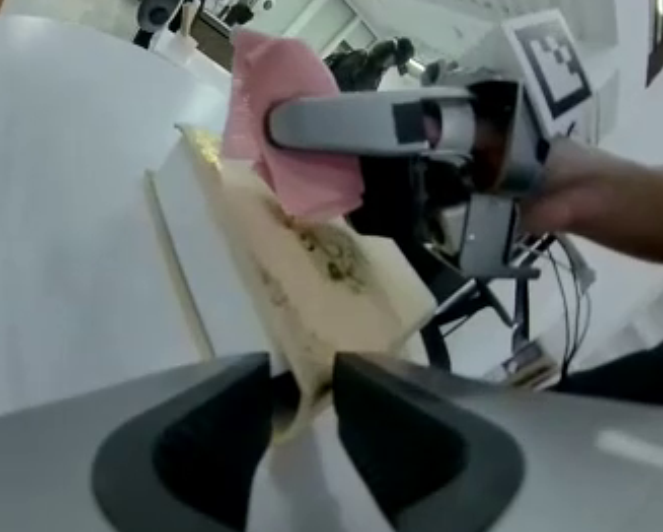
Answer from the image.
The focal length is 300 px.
camera depth of the cloth near (323, 183) ... 0.165 meters
camera depth of point (574, 106) ... 0.143 meters
camera depth of point (461, 323) ... 1.360 meters
camera depth of point (516, 74) ... 0.139 meters
